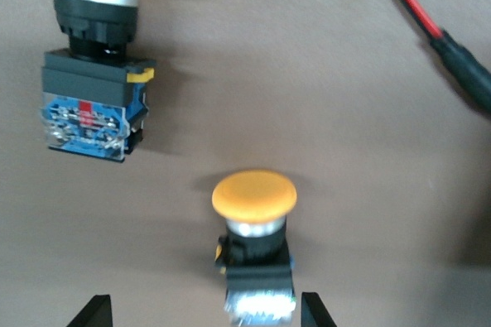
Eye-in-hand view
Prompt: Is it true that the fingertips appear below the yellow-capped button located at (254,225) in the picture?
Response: Yep

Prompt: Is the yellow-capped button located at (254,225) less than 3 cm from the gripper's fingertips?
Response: Nope

